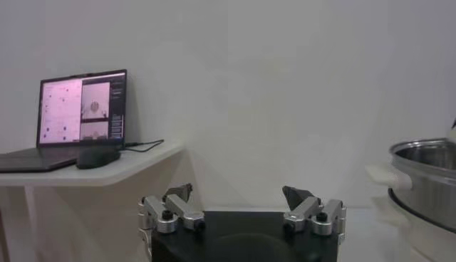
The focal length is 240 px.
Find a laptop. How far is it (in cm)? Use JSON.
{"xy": [81, 109], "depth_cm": 79.1}
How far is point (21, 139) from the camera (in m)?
0.921
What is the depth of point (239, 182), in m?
0.723
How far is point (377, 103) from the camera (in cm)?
61.1
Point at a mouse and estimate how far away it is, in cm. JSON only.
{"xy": [95, 157], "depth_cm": 51.1}
